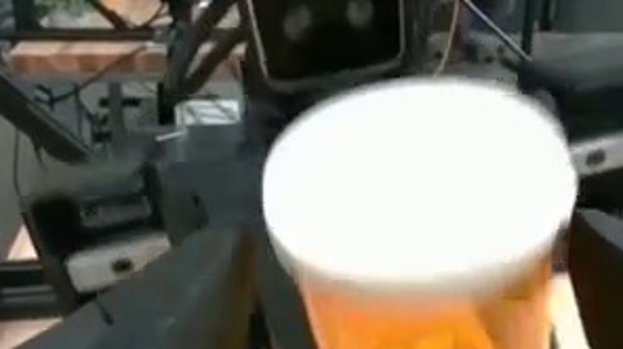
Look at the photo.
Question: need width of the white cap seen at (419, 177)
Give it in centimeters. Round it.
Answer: 4 cm

